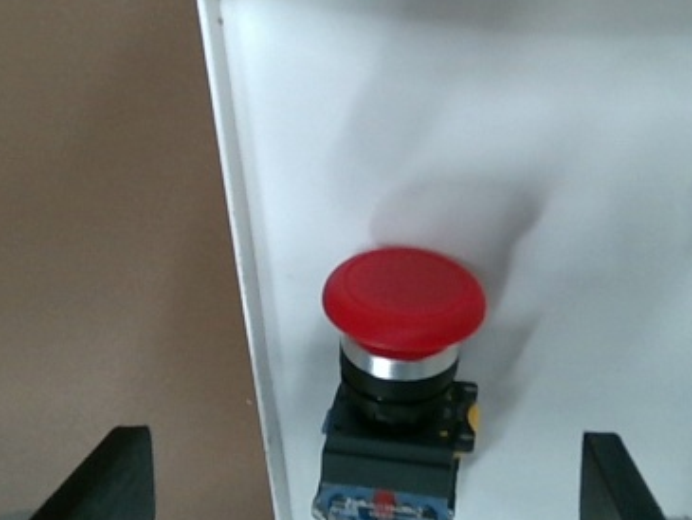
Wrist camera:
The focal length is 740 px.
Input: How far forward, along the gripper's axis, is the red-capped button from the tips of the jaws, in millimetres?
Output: 11 millimeters
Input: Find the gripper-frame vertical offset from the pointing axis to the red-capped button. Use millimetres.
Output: up: 31 millimeters
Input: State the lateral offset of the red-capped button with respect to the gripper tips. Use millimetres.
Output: right: 7 millimeters
